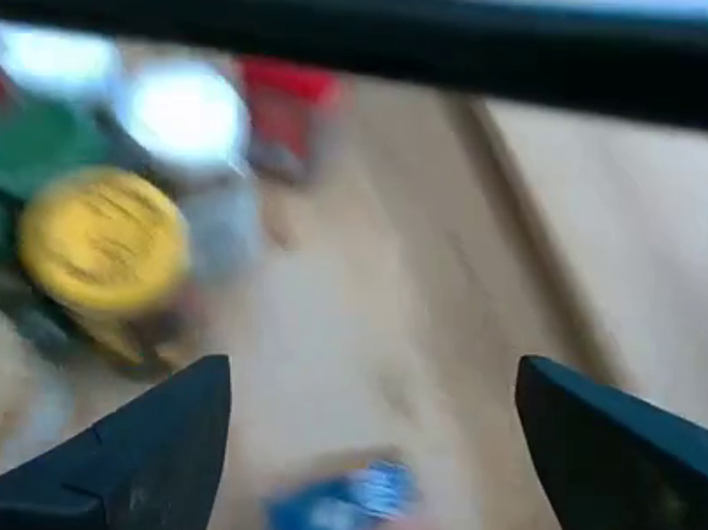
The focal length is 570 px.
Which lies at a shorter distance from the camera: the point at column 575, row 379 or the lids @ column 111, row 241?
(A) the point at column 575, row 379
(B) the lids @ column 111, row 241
A
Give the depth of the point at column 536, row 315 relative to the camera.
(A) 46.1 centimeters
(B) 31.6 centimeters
B
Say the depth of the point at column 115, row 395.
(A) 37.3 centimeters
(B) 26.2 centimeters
B
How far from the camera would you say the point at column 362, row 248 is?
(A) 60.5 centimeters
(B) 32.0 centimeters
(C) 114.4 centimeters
B
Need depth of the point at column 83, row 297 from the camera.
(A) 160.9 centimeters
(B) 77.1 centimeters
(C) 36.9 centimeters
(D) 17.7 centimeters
D
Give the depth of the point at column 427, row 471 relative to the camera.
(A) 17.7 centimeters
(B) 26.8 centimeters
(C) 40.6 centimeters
B
